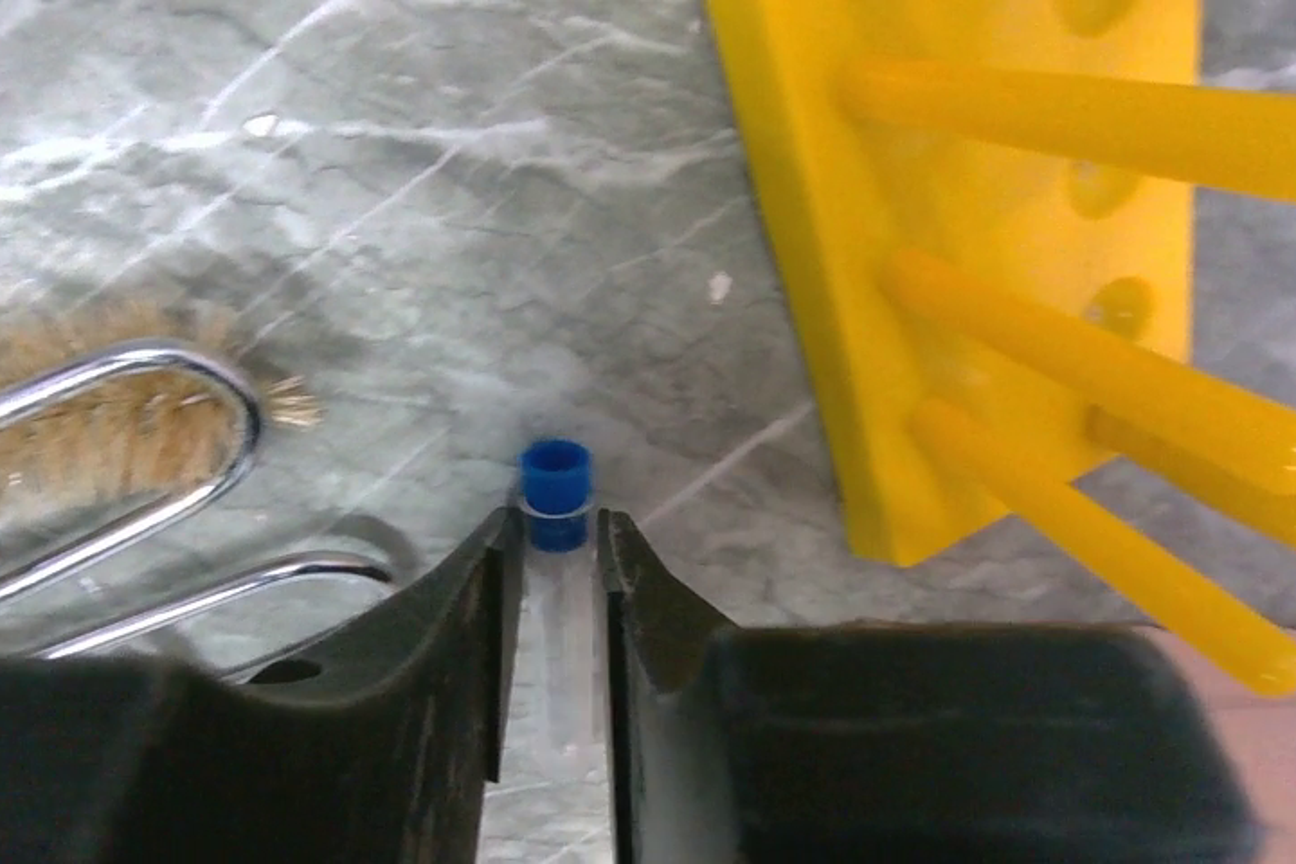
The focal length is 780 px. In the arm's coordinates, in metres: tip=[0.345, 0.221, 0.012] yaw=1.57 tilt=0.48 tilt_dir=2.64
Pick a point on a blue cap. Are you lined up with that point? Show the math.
Blue cap: at (555, 459)
Where the gripper would land: (558, 526)
Error right in the picture ~ 0.000 m
Error up in the picture ~ 0.014 m
Picture right, in the arm's axes = (cos(yaw), sin(yaw)) = (cos(1.57), sin(1.57)) = (0.001, 1.000)
Picture up, in the arm's axes = (-sin(yaw), cos(yaw)) = (-1.000, 0.001)
Move = error right * picture right + error up * picture up = 0.000 * (0.001, 1.000) + 0.014 * (-1.000, 0.001) = (-0.014, 0.000) m
New position = tip + move = (0.345, 0.221) + (-0.014, 0.000) = (0.331, 0.221) m
Length of the move = sqrt((-0.014)**2 + 0.000**2) = 0.014 m
Lined up (within 0.02 m)? 0.014 < 0.02, so yes
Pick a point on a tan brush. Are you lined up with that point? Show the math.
Tan brush: at (132, 440)
Where the gripper would land: (558, 526)
Error right in the picture ~ -0.065 m
Error up in the picture ~ 0.031 m
Picture right, in the arm's axes = (cos(yaw), sin(yaw)) = (cos(1.57), sin(1.57)) = (0.001, 1.000)
Picture up, in the arm's axes = (-sin(yaw), cos(yaw)) = (-1.000, 0.001)
Move = error right * picture right + error up * picture up = -0.065 * (0.001, 1.000) + 0.031 * (-1.000, 0.001) = (-0.031, -0.065) m
New position = tip + move = (0.345, 0.221) + (-0.031, -0.065) = (0.314, 0.156) m
Length of the move = sqrt((-0.031)**2 + (-0.065)**2) = 0.072 m
Lined up (within 0.02 m)? 0.072 >= 0.02, so no
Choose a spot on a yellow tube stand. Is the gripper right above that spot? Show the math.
Yellow tube stand: at (942, 171)
Where the gripper would land: (558, 526)
Error right in the picture ~ 0.064 m
Error up in the picture ~ 0.064 m
Picture right, in the arm's axes = (cos(yaw), sin(yaw)) = (cos(1.57), sin(1.57)) = (0.001, 1.000)
Picture up, in the arm's axes = (-sin(yaw), cos(yaw)) = (-1.000, 0.001)
Move = error right * picture right + error up * picture up = 0.064 * (0.001, 1.000) + 0.064 * (-1.000, 0.001) = (-0.064, 0.064) m
New position = tip + move = (0.345, 0.221) + (-0.064, 0.064) = (0.281, 0.285) m
Length of the move = sqrt((-0.064)**2 + 0.064**2) = 0.091 m
Lined up (within 0.02 m)? 0.091 >= 0.02, so no
